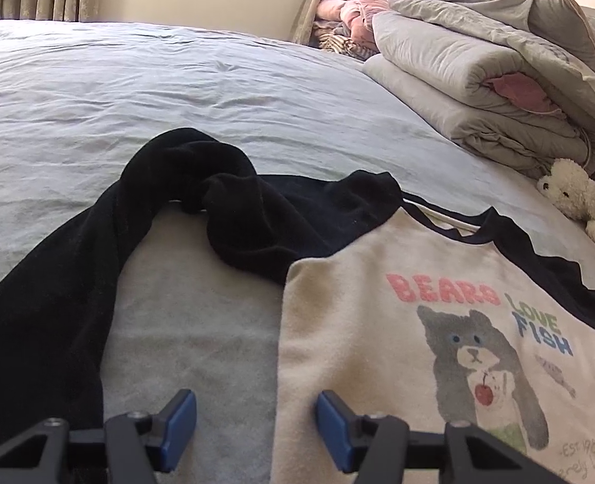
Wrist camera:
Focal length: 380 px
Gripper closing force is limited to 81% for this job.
<question>Work out how far the spot at (x=541, y=285) is from the camera's viewpoint. Answer in meters. Format: JSON</question>
<answer>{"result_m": 0.352}</answer>
<question>What's the depth of the spot at (x=75, y=107) in this frame? Answer in meters. Format: JSON</question>
<answer>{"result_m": 0.387}</answer>
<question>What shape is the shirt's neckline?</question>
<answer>Round</answer>
<question>Report the depth value at the spot at (x=190, y=370). Answer in meters. Format: JSON</question>
<answer>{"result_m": 0.165}</answer>
<question>What's the camera depth reading for the bed @ (x=157, y=99)? Answer in meters. Format: JSON</question>
<answer>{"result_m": 0.459}</answer>
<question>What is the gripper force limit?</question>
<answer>81%</answer>
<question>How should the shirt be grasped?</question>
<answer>Gently pinch the fabric</answer>
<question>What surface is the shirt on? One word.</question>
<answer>Bed</answer>
